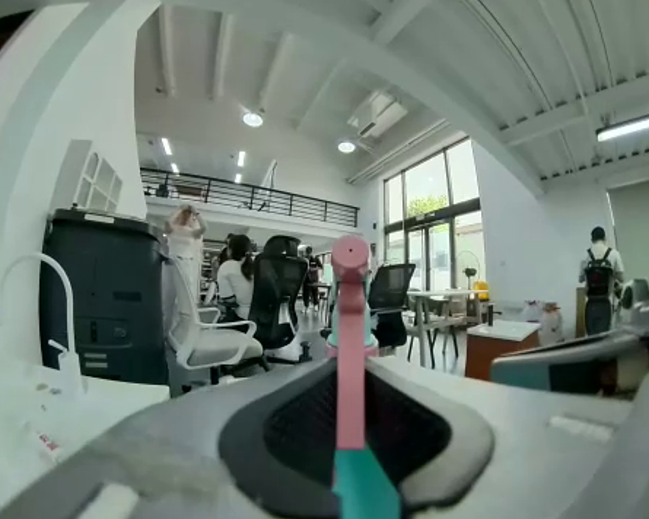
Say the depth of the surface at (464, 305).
about 3.639 metres
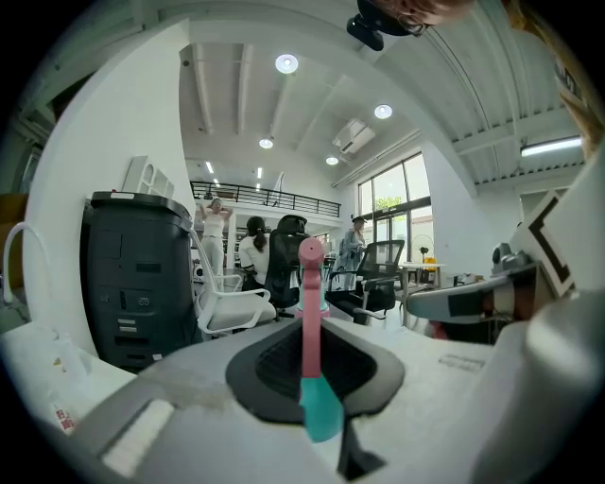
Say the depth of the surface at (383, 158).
about 4.370 metres
